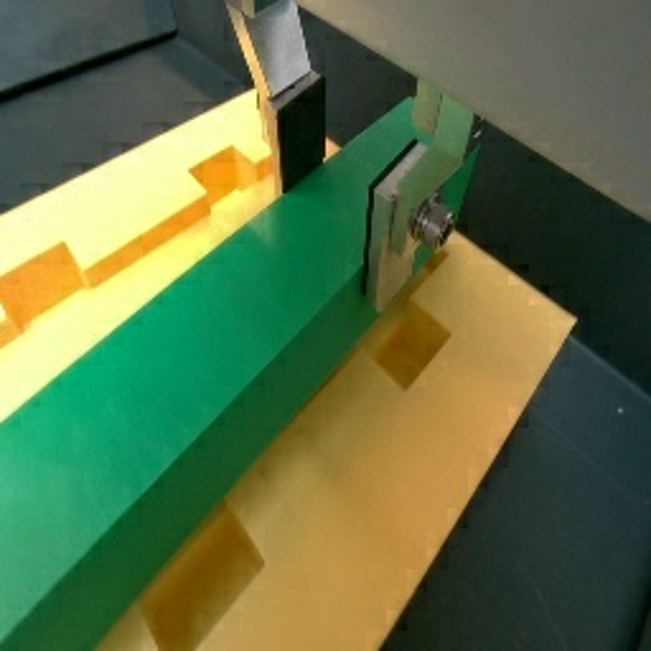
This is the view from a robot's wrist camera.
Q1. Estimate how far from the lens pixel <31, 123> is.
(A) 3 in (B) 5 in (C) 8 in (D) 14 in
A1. (D) 14 in

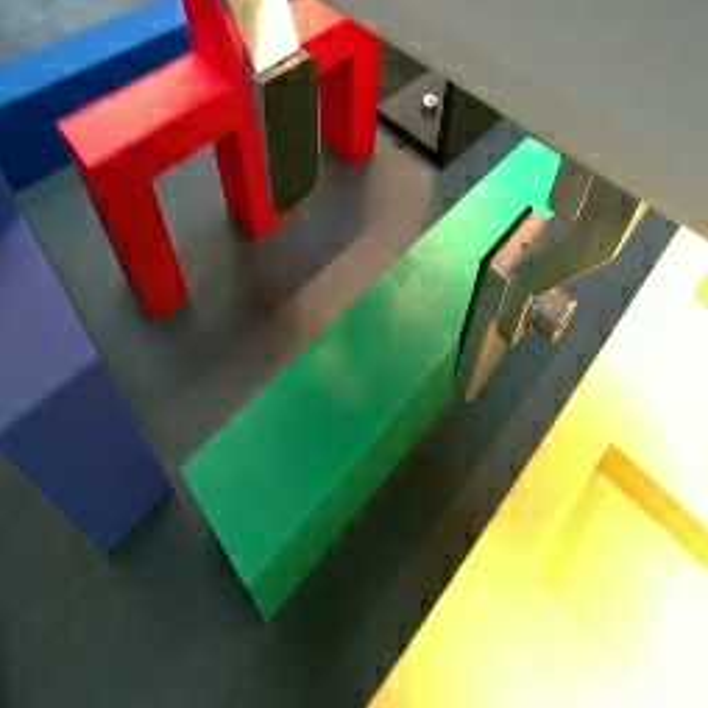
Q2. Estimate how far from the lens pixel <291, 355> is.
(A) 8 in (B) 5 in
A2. (A) 8 in

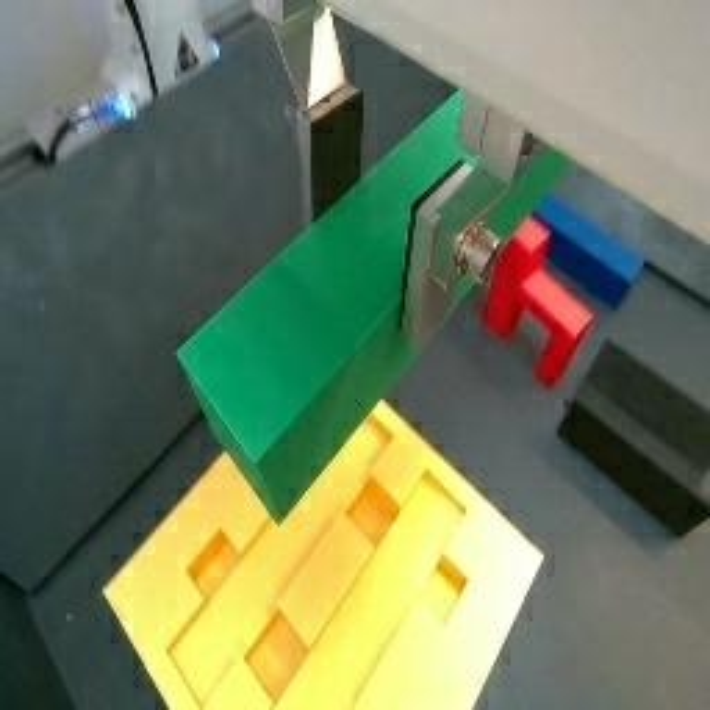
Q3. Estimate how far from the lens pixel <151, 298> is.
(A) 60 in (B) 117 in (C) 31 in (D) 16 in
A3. (D) 16 in

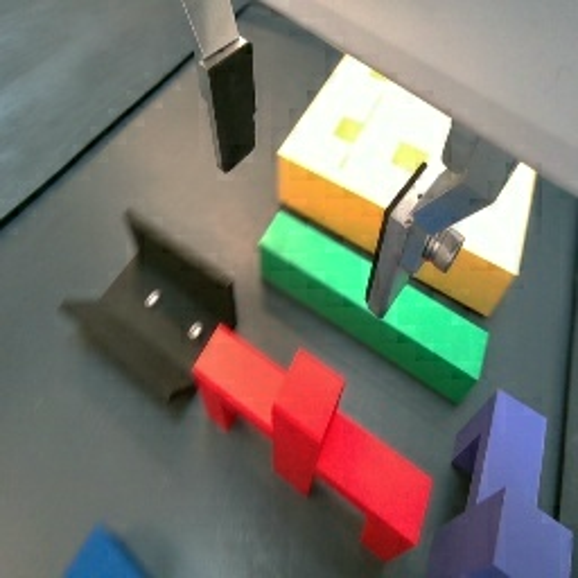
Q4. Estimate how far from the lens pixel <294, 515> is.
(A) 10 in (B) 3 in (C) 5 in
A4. (A) 10 in

